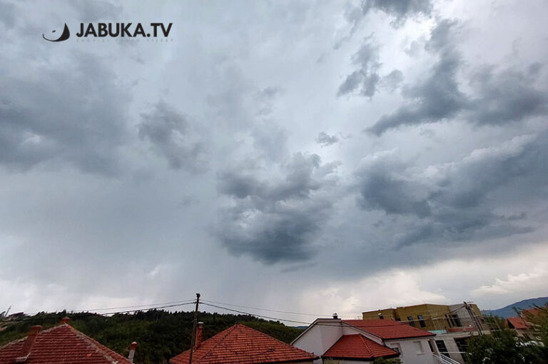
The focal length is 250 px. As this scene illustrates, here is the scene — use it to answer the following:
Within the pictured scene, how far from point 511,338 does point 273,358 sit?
1721 cm

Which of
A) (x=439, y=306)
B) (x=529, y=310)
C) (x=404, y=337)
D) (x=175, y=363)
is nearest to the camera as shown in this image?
(x=529, y=310)

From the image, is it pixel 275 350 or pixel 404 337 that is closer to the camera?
pixel 275 350

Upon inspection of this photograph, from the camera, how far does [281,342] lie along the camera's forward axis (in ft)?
78.1

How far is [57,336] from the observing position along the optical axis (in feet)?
60.0

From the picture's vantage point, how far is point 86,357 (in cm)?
1703

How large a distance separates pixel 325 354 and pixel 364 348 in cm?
460

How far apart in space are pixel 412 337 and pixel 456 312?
34227 millimetres

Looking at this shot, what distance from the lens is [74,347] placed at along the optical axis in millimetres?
17766

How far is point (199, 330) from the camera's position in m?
27.0

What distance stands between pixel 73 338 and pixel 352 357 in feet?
80.7

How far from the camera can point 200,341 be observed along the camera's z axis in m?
26.6

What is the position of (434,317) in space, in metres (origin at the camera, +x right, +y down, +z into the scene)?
(34.87, 29.43, 54.03)

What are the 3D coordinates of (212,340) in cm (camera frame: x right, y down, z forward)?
(-613, 1595, 2494)

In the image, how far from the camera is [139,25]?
20391 millimetres

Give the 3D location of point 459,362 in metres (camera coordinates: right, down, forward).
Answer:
(25.95, 25.16, 34.66)

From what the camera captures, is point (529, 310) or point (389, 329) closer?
point (529, 310)

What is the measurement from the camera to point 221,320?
66625 mm

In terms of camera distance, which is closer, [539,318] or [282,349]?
[539,318]

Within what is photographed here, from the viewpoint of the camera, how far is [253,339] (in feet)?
76.9

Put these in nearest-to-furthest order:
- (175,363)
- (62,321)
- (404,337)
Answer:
(62,321), (175,363), (404,337)

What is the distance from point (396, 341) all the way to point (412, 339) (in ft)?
9.50

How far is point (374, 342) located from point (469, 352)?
408 inches
